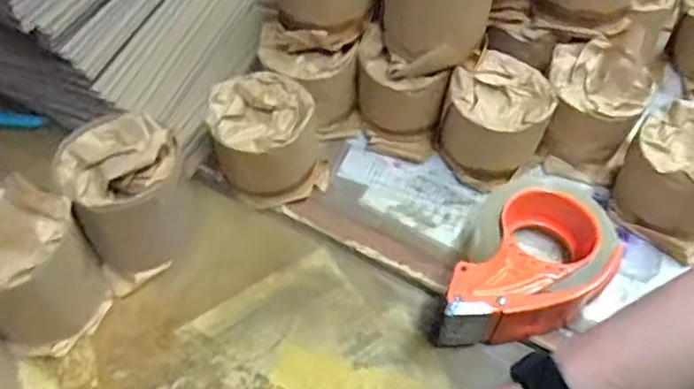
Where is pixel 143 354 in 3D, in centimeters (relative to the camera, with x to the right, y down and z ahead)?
(-16.4, 12.9, 51.4)

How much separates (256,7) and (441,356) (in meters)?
0.443

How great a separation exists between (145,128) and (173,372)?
0.202 meters

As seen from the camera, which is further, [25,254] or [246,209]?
[246,209]

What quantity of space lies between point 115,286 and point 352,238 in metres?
0.211

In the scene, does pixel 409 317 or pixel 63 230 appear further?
pixel 409 317

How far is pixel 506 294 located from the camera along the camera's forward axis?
47.9cm

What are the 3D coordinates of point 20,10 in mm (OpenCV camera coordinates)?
(-245, -139, 479)

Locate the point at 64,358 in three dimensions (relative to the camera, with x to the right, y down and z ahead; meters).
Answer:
(-0.227, 0.132, 0.511)

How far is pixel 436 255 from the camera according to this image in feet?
1.863

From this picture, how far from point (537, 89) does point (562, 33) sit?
68 mm

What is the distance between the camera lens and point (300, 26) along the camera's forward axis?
1.966 ft

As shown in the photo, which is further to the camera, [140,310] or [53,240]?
[140,310]

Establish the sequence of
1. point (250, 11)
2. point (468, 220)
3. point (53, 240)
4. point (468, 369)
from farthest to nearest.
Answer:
point (250, 11) > point (468, 220) > point (468, 369) > point (53, 240)

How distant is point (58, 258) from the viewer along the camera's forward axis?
0.471m

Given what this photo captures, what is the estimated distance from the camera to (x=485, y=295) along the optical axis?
0.479m

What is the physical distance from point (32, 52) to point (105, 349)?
0.851 ft

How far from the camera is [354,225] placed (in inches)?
23.16

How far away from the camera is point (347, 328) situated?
0.530 metres

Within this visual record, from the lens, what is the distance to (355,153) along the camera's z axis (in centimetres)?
64.5

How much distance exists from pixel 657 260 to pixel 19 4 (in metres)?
0.566

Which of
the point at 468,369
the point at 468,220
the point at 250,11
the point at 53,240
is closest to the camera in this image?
the point at 53,240

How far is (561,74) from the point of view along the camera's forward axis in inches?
23.20
